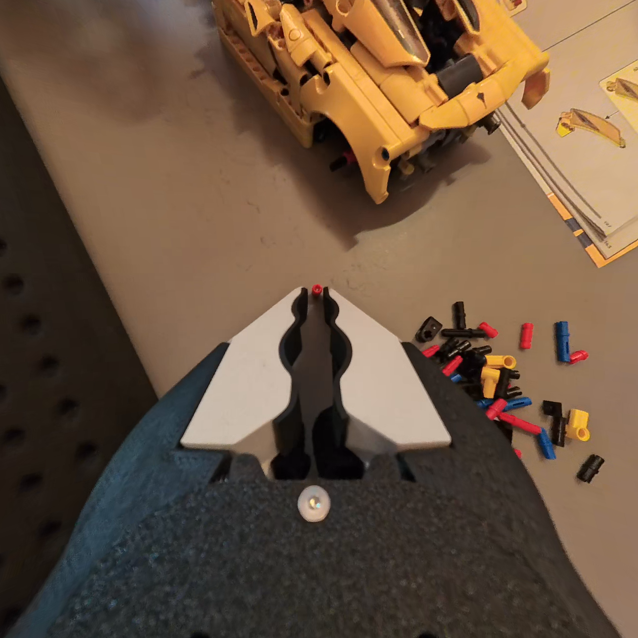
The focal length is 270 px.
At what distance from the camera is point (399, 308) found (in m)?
0.16

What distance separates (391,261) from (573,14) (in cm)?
22.6

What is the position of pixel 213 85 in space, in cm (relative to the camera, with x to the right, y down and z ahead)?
(-6.9, -15.2, 17.5)

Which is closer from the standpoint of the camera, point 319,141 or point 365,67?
point 365,67

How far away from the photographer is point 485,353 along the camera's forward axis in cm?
15.2

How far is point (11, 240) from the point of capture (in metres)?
0.13

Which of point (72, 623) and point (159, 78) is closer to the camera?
point (72, 623)

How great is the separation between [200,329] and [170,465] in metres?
0.10

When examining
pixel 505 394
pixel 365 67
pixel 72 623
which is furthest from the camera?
pixel 505 394

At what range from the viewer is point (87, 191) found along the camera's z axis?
6.20 inches

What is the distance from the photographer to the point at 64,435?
0.388ft

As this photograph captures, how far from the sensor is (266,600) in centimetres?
3.9

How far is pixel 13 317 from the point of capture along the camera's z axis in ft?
0.41

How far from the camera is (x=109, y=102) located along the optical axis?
168 millimetres

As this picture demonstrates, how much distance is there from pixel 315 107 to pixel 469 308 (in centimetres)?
13.9

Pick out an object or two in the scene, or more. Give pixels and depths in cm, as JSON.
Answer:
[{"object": "small red pin", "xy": [316, 289], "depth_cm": 15.6}]

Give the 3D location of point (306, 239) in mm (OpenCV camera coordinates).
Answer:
(-8, -48, 162)

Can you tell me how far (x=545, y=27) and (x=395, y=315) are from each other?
233mm
